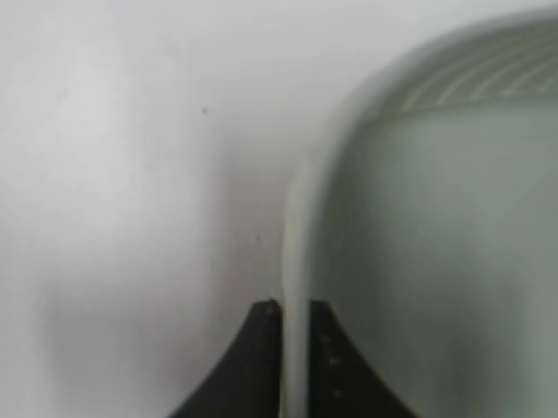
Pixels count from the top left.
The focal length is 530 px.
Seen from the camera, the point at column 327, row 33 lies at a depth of 6.2 in.
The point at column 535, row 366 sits 6.6 in from the camera.
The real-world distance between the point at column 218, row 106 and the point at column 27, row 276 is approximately 3.0 in.
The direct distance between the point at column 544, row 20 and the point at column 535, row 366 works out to 4.2 in.
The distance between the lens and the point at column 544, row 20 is 6.4 in.
